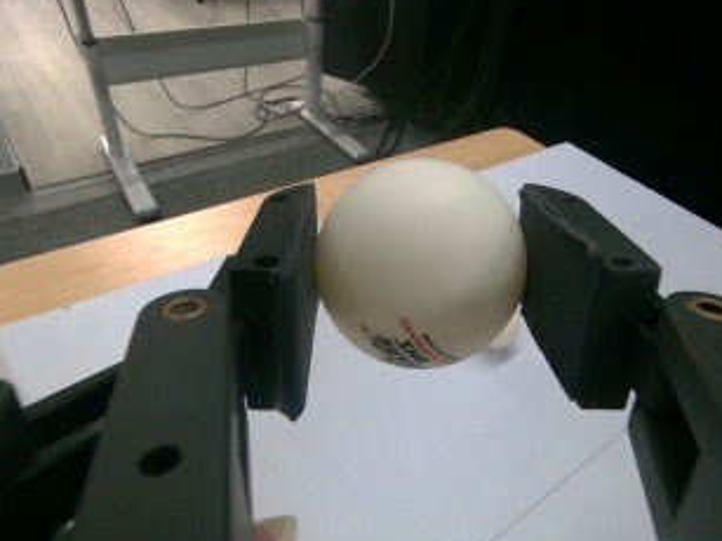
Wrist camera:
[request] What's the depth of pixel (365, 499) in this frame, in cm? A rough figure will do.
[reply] about 29 centimeters
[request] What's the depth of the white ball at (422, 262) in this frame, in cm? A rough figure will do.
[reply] about 10 centimeters
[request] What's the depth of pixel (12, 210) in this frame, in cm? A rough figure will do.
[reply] about 158 centimeters
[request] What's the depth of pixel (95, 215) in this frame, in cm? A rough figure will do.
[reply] about 160 centimeters
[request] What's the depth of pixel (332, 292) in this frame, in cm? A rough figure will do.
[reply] about 11 centimeters
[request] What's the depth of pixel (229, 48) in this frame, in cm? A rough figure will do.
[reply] about 181 centimeters
